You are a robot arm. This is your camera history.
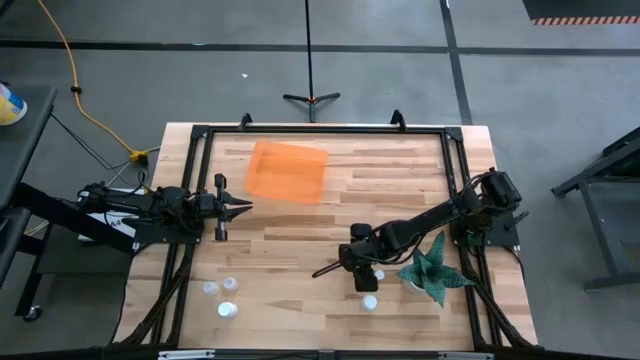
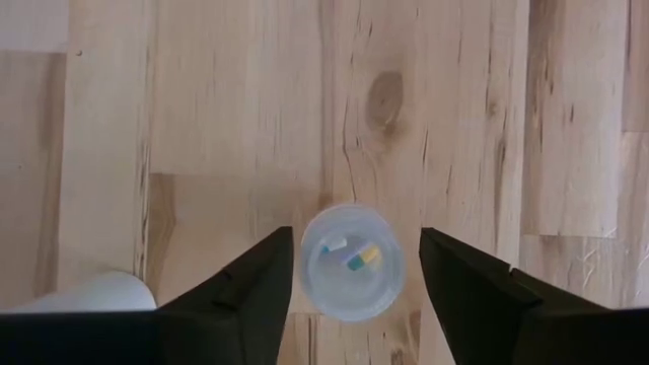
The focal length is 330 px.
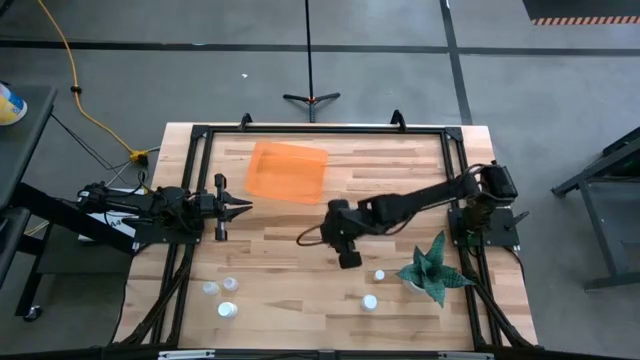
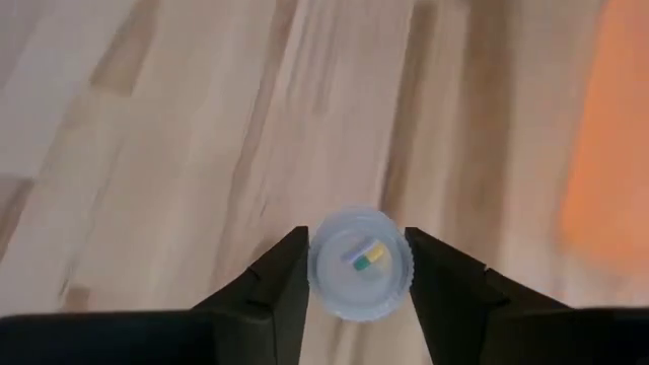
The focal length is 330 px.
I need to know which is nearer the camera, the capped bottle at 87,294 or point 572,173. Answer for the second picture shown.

the capped bottle at 87,294

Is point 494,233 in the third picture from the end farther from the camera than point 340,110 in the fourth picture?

no

